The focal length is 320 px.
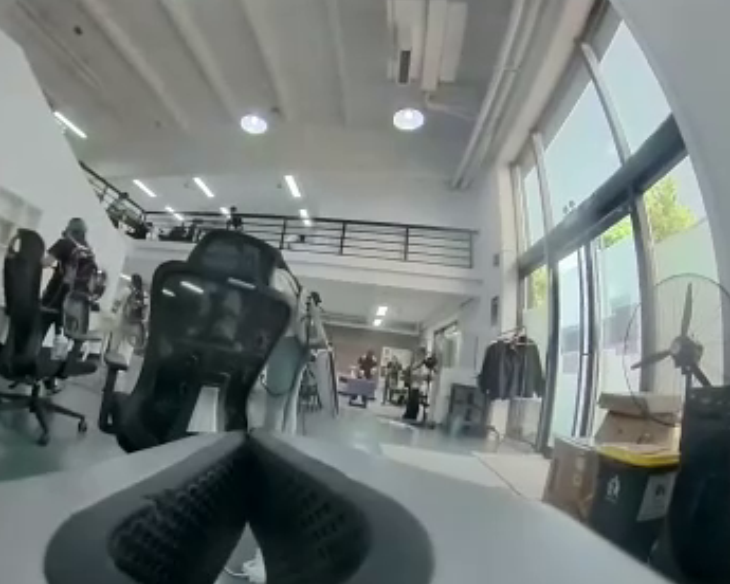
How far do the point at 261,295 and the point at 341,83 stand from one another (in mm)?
6243

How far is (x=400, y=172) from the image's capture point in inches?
281.53

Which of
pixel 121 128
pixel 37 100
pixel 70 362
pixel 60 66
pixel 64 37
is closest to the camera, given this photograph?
pixel 70 362

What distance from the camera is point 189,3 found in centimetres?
374.5

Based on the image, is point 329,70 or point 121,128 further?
point 121,128

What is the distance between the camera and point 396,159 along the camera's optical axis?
23.398 ft

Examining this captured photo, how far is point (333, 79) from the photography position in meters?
5.724

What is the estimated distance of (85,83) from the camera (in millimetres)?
4629

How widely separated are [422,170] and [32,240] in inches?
284.32

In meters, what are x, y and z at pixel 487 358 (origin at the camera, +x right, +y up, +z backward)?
(1.872, -0.986, -5.031)

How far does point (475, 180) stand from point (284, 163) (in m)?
4.257

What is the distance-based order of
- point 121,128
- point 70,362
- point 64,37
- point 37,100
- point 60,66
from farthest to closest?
point 121,128 > point 60,66 > point 64,37 > point 37,100 > point 70,362

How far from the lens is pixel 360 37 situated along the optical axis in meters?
4.787

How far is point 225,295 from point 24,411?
6.487 ft

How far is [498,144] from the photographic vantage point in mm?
5943

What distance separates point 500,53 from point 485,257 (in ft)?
11.856

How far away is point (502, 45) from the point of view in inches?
160.63

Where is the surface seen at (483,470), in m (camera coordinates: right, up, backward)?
(1.301, -1.791, -3.225)

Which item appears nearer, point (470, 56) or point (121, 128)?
point (470, 56)

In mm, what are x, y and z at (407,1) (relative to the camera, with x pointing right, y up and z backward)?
(922, 4017, -3774)

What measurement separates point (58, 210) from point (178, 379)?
172.16 inches

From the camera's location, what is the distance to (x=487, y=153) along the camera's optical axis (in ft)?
21.079

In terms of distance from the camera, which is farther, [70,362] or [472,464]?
[472,464]
